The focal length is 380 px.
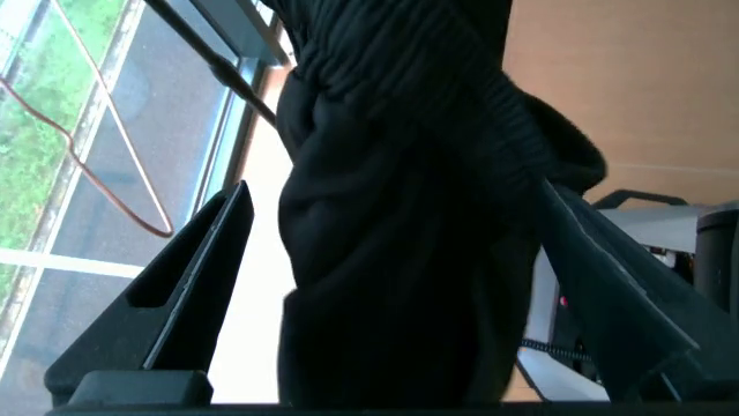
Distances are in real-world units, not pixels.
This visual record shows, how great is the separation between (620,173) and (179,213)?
1443 mm

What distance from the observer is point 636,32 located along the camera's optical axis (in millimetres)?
1219

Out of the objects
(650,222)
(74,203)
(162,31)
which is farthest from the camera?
(162,31)

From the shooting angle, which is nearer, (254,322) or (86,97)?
(86,97)

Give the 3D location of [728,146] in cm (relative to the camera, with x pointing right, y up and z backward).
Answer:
(102.1, 17.3, -105.5)

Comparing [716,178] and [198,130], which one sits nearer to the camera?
[716,178]

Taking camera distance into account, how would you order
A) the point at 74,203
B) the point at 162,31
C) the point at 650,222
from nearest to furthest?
the point at 650,222 < the point at 74,203 < the point at 162,31

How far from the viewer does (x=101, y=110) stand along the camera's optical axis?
1005 millimetres

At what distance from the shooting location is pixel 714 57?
1120 millimetres

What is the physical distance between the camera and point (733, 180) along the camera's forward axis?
1032 millimetres

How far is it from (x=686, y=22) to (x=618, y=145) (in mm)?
439

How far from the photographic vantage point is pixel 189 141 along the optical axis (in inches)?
51.94

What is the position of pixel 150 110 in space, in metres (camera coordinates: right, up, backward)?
(-0.656, 0.298, -1.149)

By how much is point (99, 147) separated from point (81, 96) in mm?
137

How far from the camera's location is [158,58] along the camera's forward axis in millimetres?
1155

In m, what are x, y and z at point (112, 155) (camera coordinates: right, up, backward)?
(-0.712, 0.148, -1.058)

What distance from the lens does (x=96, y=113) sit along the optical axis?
998 millimetres

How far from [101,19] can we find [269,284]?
0.921 metres

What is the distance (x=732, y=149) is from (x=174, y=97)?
167.3 cm

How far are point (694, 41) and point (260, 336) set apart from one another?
1.686 meters

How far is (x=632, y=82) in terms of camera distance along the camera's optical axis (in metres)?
1.188

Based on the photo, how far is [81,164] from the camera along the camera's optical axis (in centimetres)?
98.0

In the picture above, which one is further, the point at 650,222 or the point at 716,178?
the point at 716,178
